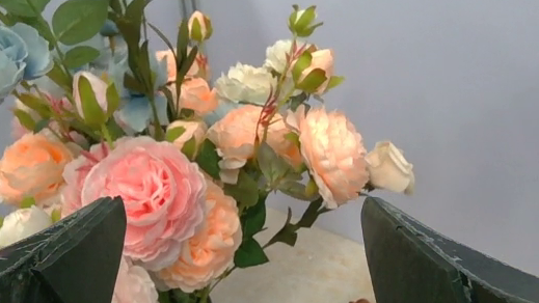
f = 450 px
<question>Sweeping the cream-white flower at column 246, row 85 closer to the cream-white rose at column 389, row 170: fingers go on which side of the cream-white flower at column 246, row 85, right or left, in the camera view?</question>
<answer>left</answer>
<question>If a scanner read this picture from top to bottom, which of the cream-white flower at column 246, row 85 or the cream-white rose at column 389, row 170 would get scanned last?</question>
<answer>the cream-white rose</answer>
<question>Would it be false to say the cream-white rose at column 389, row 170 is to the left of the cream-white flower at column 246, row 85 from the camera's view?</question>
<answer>yes</answer>
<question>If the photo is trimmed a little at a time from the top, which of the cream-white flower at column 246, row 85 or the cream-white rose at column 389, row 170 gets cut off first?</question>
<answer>the cream-white flower</answer>
